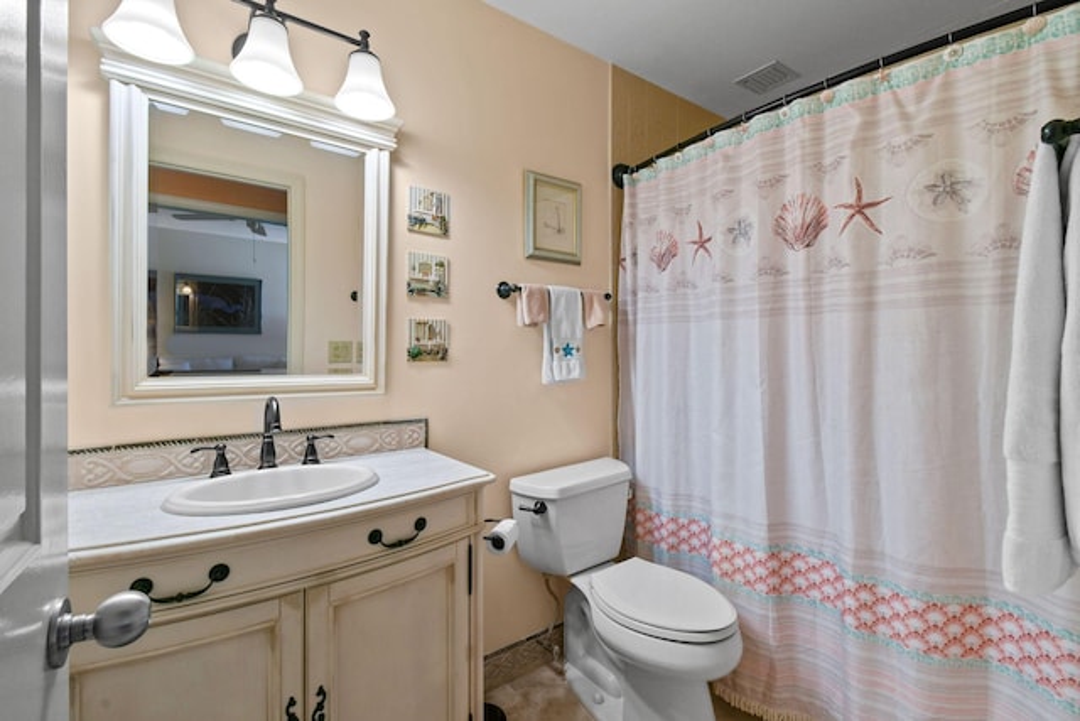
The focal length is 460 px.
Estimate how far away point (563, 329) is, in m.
1.774
